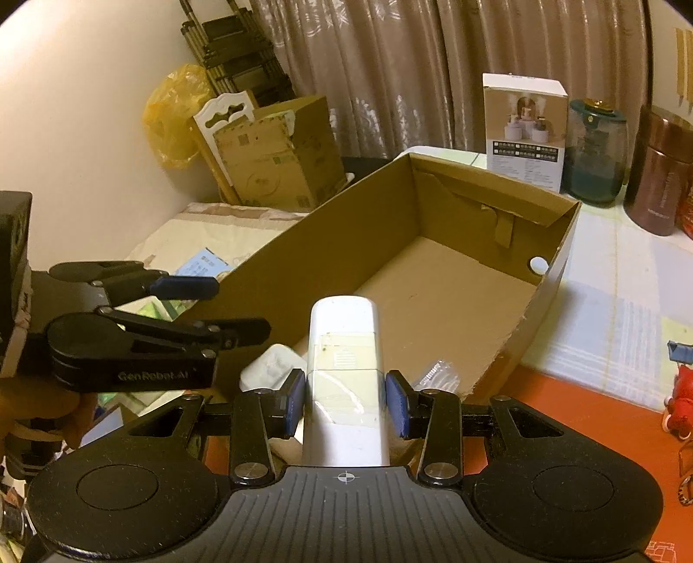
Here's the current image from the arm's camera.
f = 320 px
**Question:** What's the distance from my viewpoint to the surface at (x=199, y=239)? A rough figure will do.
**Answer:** Measured from the camera, the surface at (x=199, y=239) is 1.2 m away.

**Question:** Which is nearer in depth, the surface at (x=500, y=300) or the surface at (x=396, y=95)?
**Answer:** In the depth comparison of the surface at (x=500, y=300) and the surface at (x=396, y=95), the closer one is the surface at (x=500, y=300).

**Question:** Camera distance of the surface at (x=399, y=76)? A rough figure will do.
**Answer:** The photo places the surface at (x=399, y=76) at a depth of 1.2 m.

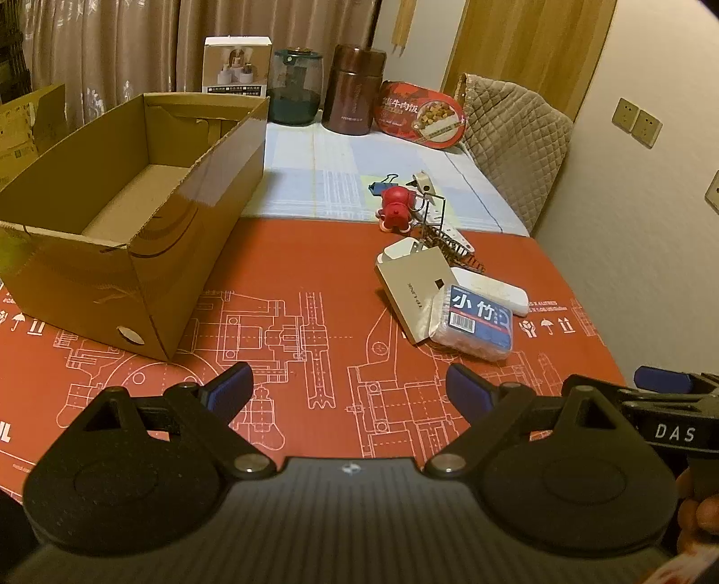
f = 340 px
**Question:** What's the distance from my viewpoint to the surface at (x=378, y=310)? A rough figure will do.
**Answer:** Measured from the camera, the surface at (x=378, y=310) is 0.3 m away.

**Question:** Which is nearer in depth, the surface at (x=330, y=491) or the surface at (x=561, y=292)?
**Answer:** In the depth comparison of the surface at (x=330, y=491) and the surface at (x=561, y=292), the closer one is the surface at (x=330, y=491).

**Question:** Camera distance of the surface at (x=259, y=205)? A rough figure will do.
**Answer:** The photo places the surface at (x=259, y=205) at a depth of 0.4 m.

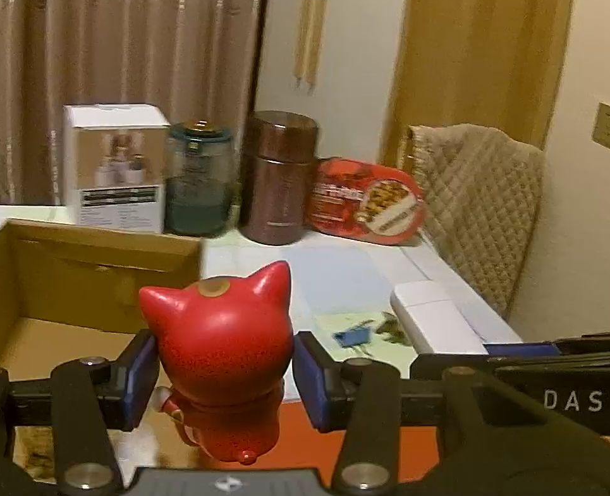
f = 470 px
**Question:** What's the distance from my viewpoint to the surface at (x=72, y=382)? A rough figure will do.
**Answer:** Measured from the camera, the surface at (x=72, y=382) is 0.1 m away.

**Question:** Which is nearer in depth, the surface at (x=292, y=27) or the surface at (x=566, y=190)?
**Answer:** In the depth comparison of the surface at (x=292, y=27) and the surface at (x=566, y=190), the closer one is the surface at (x=566, y=190).

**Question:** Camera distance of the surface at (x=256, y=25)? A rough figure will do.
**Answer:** The photo places the surface at (x=256, y=25) at a depth of 1.4 m.

